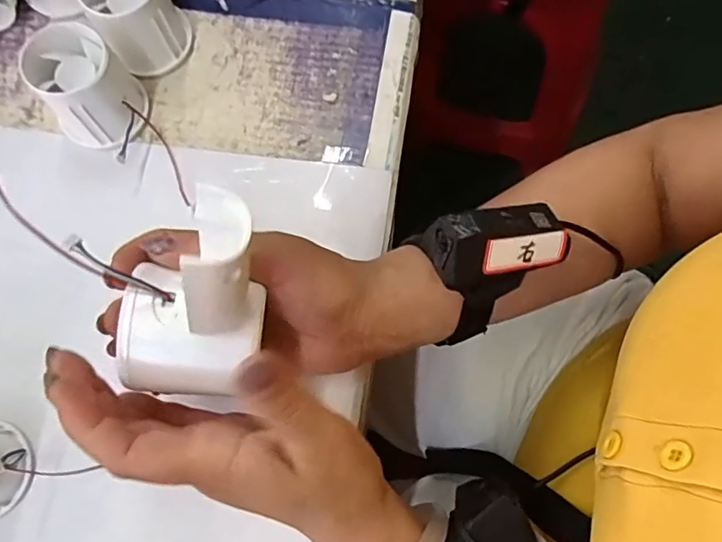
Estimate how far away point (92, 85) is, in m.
0.314
